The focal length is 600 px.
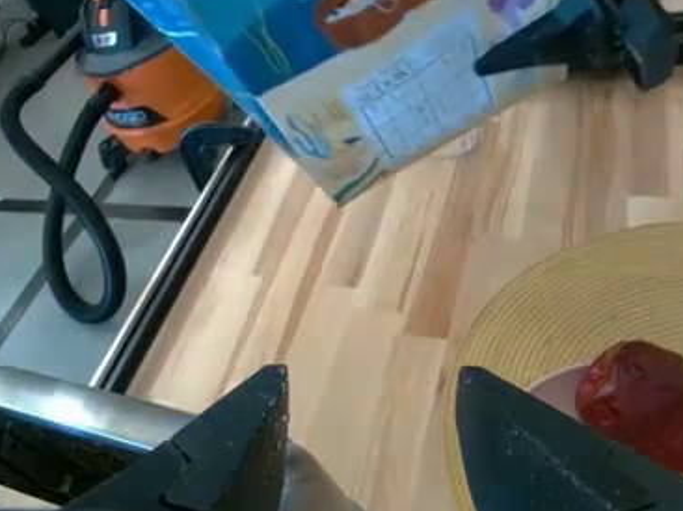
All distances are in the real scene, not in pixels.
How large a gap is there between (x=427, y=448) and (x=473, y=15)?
299 mm

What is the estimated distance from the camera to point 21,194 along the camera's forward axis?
261.2 centimetres

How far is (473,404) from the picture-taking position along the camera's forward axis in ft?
0.308

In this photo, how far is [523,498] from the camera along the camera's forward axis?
0.254 feet

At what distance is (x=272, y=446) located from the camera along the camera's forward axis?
0.278ft

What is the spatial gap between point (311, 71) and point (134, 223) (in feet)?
6.760

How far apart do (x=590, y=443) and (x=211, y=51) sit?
11.80 inches

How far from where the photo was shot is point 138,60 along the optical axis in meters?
2.087

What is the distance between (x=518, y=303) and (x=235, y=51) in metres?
0.314

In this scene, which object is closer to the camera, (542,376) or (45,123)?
(542,376)

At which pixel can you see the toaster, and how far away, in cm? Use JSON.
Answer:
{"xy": [8, 437], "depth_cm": 34.0}

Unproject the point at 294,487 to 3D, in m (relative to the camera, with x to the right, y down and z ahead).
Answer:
(-0.022, 0.108, 0.274)

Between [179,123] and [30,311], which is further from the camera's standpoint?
[179,123]

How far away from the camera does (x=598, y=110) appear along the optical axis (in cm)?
65.8

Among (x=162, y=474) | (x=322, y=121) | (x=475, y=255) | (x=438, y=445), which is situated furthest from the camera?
(x=475, y=255)

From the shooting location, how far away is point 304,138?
15.58 inches

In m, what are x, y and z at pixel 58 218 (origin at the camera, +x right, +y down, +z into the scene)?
(-0.935, -0.122, 1.971)

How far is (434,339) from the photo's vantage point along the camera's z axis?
51.0cm
